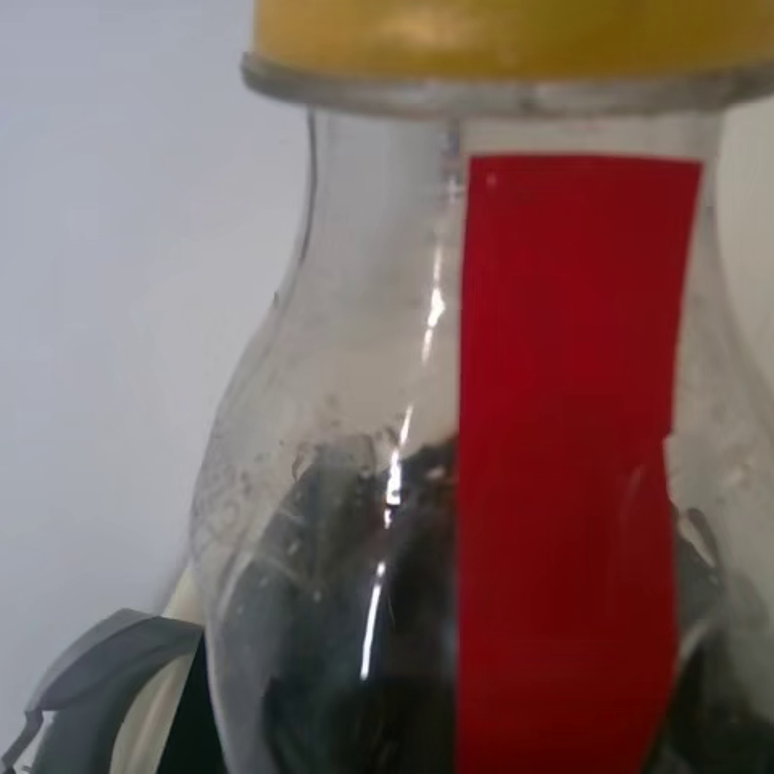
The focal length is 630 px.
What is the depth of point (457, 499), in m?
0.10
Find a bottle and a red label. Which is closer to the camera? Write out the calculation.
Bottle: pixel (502, 532), depth: about 7.7 cm
Red label: pixel (578, 241), depth: about 14.7 cm
Depths: 7.7 < 14.7
Answer: bottle
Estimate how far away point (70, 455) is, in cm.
49.6
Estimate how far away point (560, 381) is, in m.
0.12
